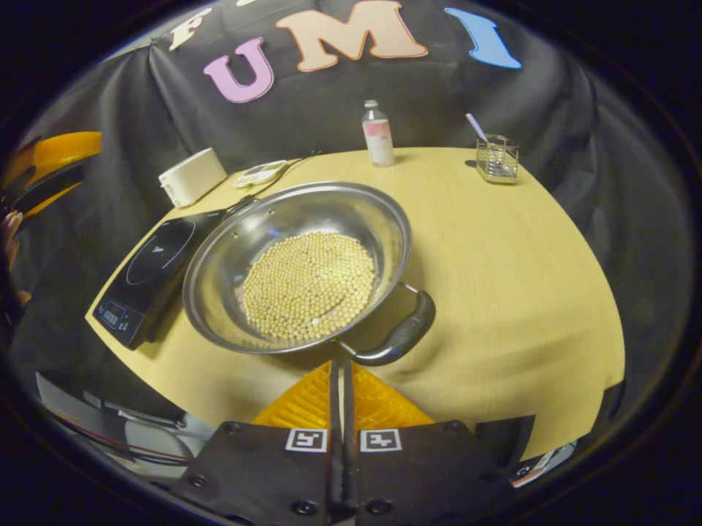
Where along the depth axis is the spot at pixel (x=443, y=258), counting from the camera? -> The spot at pixel (x=443, y=258) sits about 11.4 inches away.
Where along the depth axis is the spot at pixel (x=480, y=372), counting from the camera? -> The spot at pixel (x=480, y=372) sits about 6.9 inches away.
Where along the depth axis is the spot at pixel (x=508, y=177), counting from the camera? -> The spot at pixel (x=508, y=177) sits about 14.9 inches away.
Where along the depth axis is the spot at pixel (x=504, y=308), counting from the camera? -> The spot at pixel (x=504, y=308) sits about 8.6 inches away.
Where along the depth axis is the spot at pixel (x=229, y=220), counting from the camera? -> The spot at pixel (x=229, y=220) sits about 12.3 inches away.
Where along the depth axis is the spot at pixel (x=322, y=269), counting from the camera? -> The spot at pixel (x=322, y=269) sits about 11.6 inches away.
